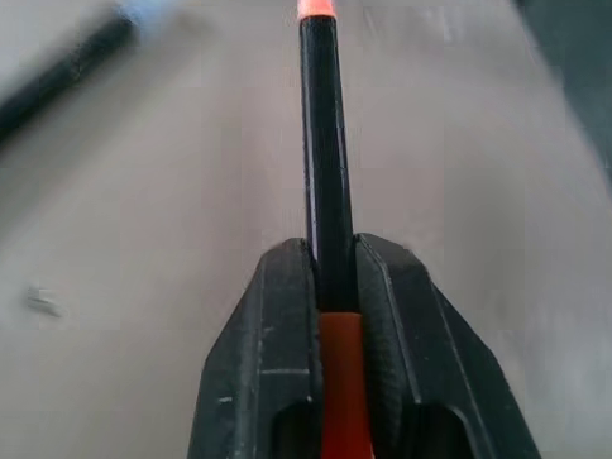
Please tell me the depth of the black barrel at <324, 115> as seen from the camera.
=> Roughly 0.105 m.
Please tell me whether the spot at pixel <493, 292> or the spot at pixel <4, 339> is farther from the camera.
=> The spot at pixel <493, 292> is further away.
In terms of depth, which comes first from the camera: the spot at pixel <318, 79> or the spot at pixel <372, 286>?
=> The closer one is the spot at pixel <372, 286>.
